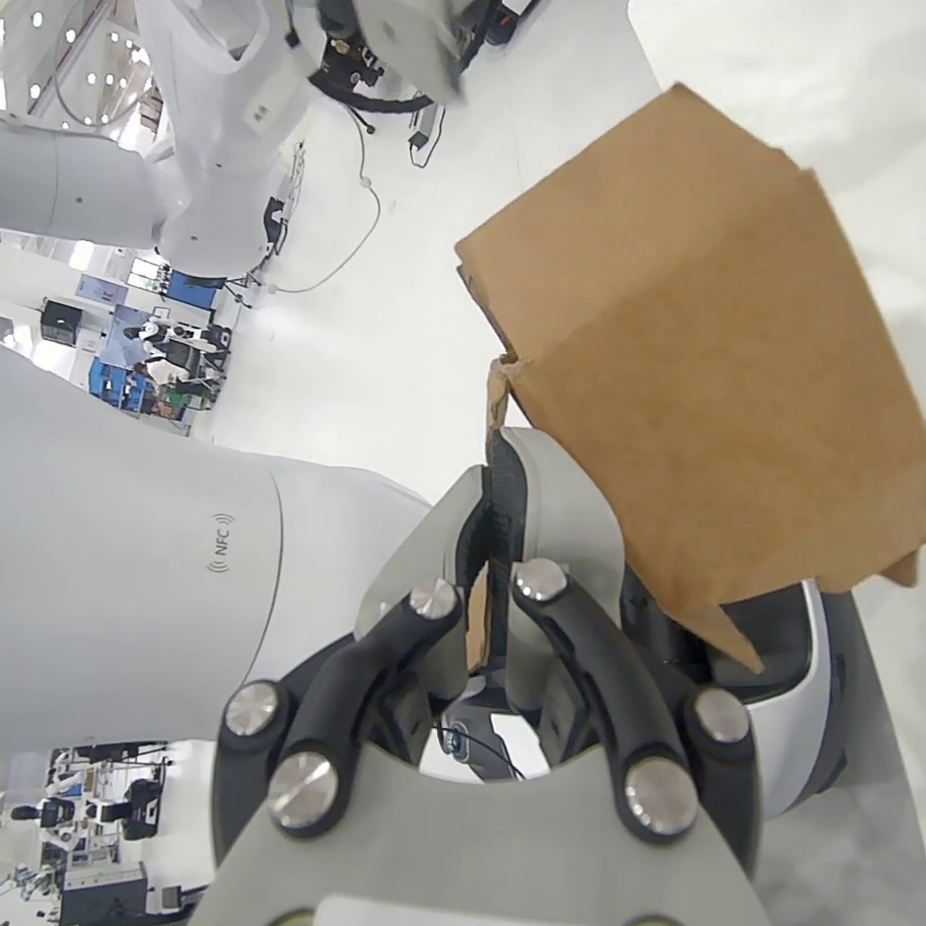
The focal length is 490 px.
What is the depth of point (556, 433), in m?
0.120
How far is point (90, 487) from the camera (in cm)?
25.9
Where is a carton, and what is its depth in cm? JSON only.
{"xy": [705, 353], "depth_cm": 11.5}
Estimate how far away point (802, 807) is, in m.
0.661
